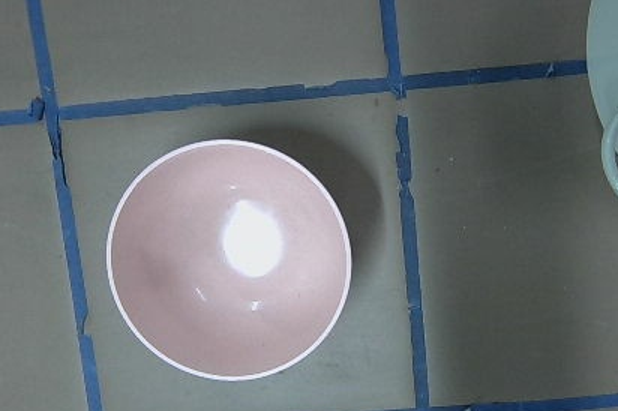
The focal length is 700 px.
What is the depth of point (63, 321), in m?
0.502
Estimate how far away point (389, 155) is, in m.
0.480
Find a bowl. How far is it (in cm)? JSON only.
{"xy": [228, 245], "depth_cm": 48.4}
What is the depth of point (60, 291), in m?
0.499
